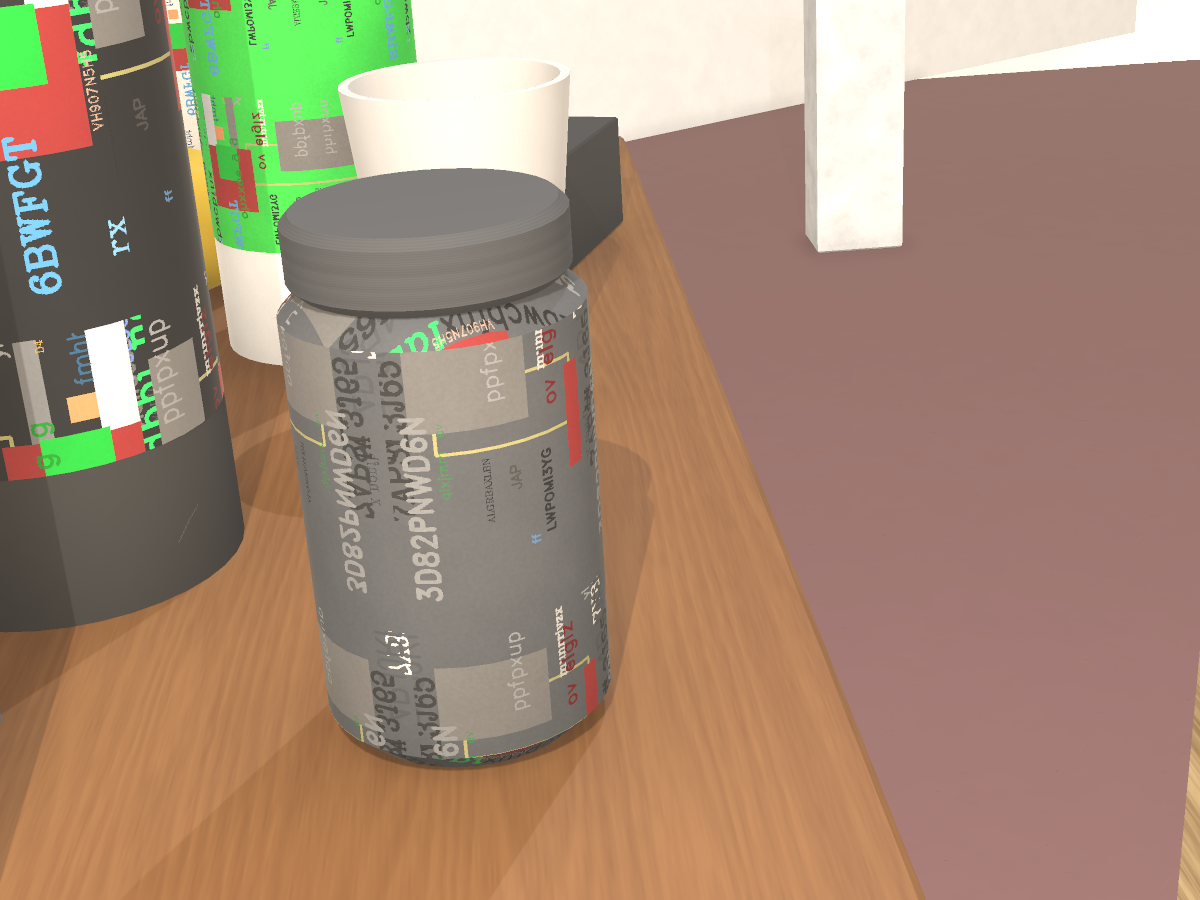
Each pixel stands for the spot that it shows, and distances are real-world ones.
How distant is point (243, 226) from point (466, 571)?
0.913 feet

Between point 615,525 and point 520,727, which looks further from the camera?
point 615,525

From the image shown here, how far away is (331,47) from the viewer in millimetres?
543

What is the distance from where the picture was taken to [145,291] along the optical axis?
1.318 feet

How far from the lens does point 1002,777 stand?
1744 mm

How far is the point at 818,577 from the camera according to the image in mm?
2173

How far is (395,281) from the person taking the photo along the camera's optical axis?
1.002ft

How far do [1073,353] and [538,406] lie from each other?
2.679m

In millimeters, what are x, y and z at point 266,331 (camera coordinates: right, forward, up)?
(-114, 581, 40)

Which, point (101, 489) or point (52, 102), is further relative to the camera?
point (101, 489)

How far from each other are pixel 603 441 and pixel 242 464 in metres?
0.107

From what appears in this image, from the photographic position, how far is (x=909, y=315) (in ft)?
10.165

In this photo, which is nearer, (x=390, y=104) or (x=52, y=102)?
(x=52, y=102)

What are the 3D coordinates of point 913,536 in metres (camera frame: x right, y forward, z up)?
(0.417, 2.266, -0.115)

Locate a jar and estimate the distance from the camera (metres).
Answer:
(447, 460), 0.316 metres

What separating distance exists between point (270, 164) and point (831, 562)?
5.643 feet

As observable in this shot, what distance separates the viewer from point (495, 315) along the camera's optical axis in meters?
0.313

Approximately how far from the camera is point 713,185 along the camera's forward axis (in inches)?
159.61
